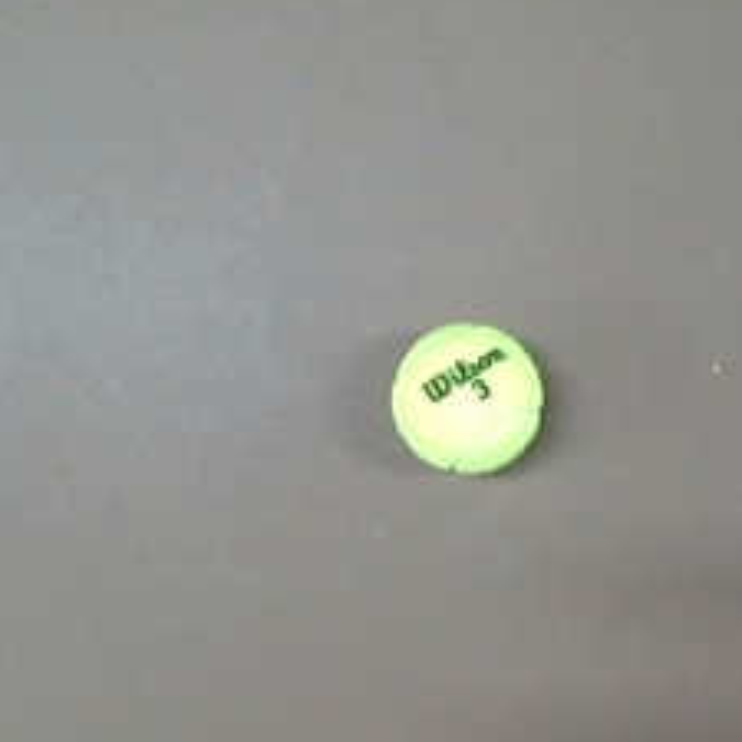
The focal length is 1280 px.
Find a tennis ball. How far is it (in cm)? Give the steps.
Pixel: (466, 397)
Edge pixels: (468, 324), (468, 473)
Span in the image = 473 − 324 = 149 px
Actual span ≈ 6.7 cm
Depth = focal length × actual span ÷ span in the image = 1280 × 6.7 ÷ 149 = 57.6 cm
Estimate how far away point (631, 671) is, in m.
0.65
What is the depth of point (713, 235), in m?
0.62
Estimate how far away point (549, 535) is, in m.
0.64
